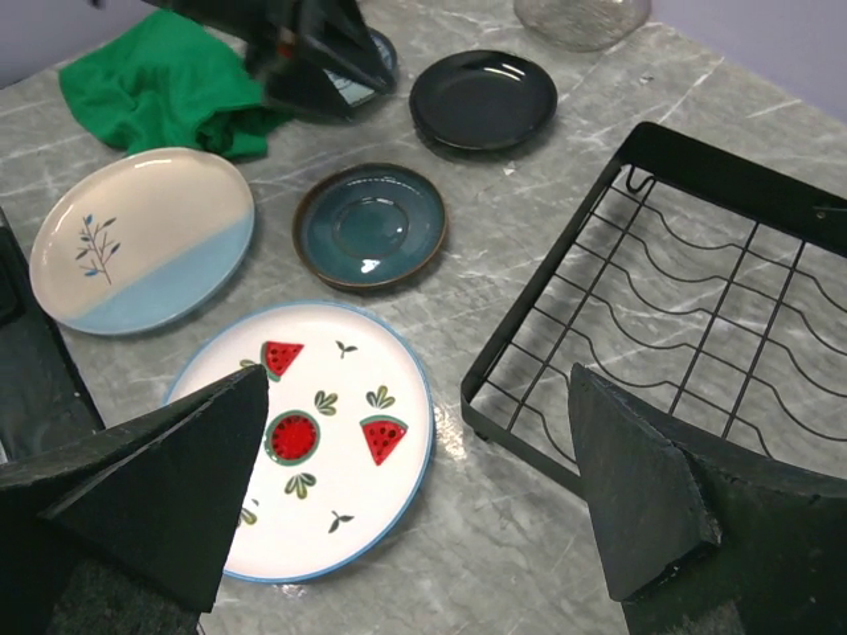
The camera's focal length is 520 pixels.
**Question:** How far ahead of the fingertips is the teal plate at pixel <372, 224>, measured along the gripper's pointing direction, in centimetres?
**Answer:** ~28.9 cm

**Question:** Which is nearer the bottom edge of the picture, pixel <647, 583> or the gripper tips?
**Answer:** pixel <647, 583>

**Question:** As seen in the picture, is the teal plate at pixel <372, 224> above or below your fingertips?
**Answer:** above

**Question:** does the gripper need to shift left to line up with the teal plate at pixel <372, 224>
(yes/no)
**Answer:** yes

